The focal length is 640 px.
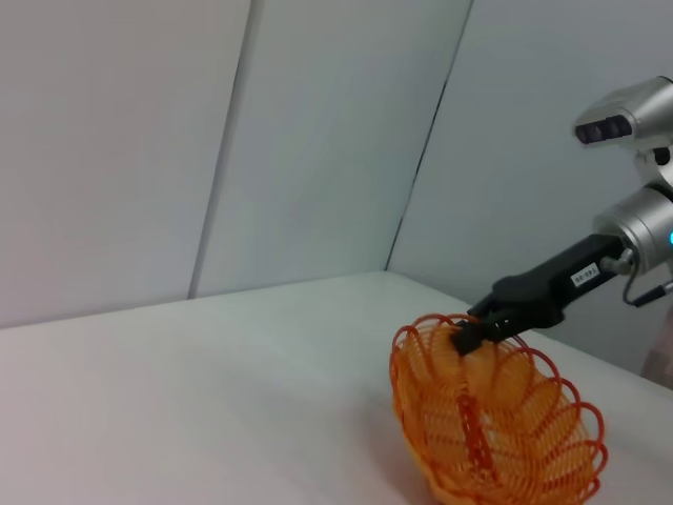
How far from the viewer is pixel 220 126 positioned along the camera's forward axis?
562 mm

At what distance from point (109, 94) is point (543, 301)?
1.097 ft

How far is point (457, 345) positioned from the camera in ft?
1.499

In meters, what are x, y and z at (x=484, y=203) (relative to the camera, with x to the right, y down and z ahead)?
(0.216, -0.073, 0.896)

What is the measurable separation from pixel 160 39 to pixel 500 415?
0.364m

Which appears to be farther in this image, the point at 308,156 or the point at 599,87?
the point at 599,87

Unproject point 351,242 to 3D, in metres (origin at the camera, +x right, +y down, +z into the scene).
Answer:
(0.030, -0.017, 0.848)

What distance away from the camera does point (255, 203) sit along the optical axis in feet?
2.104

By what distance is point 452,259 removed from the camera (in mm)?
924

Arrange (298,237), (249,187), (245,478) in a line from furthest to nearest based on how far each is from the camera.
(298,237)
(249,187)
(245,478)

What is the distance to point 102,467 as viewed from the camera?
0.338 m

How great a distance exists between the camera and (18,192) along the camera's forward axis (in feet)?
1.401

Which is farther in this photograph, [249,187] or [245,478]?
[249,187]

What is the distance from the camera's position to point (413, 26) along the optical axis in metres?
0.781

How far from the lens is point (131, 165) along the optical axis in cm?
49.7

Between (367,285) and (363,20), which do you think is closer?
(363,20)

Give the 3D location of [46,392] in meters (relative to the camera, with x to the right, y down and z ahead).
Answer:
(-0.171, 0.083, 0.391)

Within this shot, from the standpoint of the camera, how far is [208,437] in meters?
0.392

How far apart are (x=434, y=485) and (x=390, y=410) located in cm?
11.5

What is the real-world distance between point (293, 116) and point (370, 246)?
30.4 centimetres

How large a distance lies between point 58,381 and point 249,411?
123mm

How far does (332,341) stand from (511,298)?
0.207 meters

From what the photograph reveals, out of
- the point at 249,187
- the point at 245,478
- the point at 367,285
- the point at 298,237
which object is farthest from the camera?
the point at 367,285
